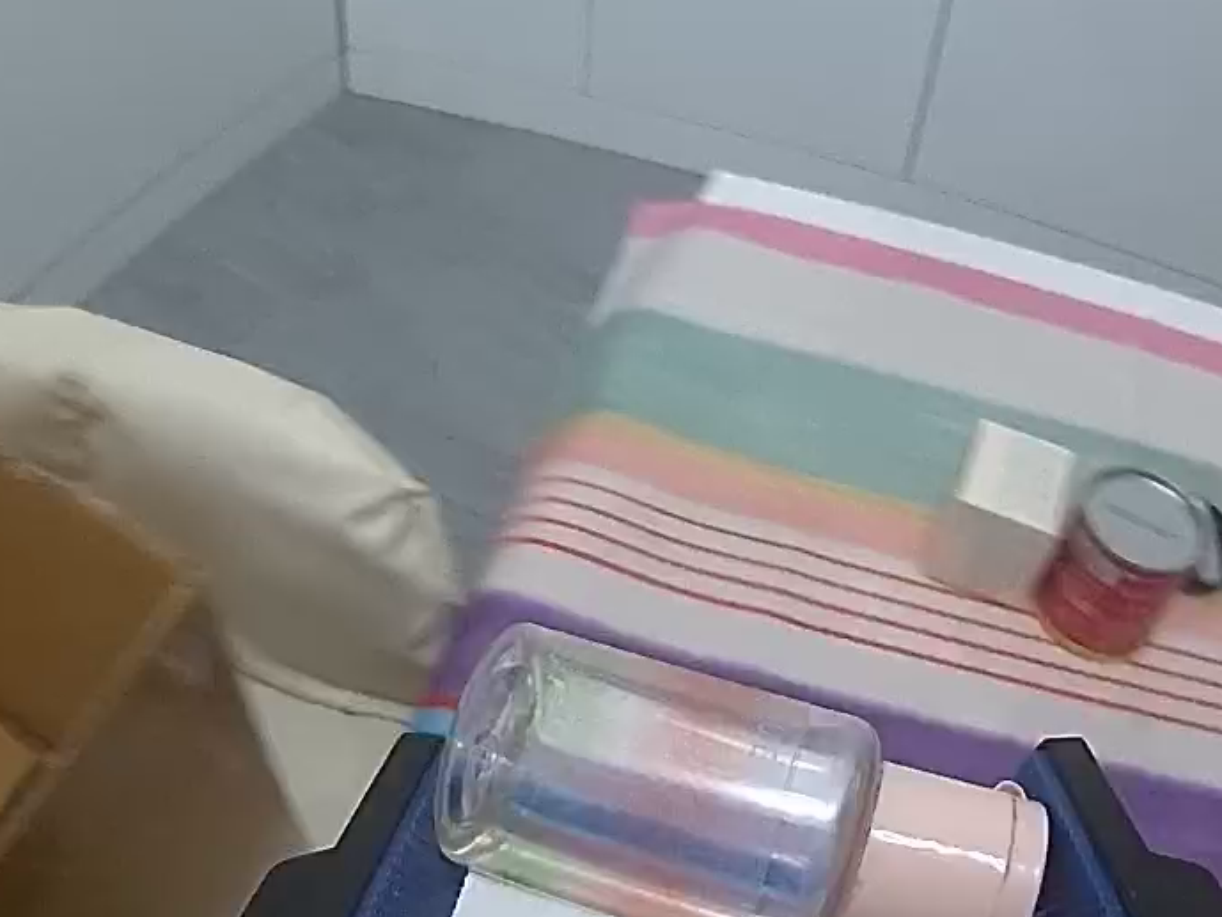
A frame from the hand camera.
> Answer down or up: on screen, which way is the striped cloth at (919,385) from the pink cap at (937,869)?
up
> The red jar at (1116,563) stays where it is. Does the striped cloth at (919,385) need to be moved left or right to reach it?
right
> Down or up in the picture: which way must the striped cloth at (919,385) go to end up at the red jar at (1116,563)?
down
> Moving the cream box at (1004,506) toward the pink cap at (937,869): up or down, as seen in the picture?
down
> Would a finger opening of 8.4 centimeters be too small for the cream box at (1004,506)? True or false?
false
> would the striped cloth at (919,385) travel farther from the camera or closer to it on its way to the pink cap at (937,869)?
closer
